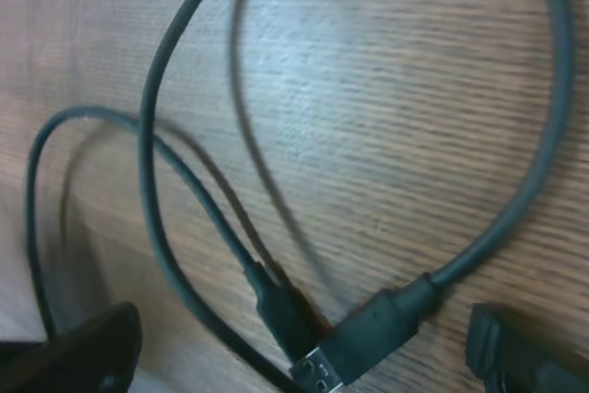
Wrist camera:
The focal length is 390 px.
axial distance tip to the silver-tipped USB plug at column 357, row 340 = 0.3 inches
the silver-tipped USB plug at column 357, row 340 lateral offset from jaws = Right by 0.5 inches
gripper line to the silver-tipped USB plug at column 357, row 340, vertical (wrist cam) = Down by 0.5 inches
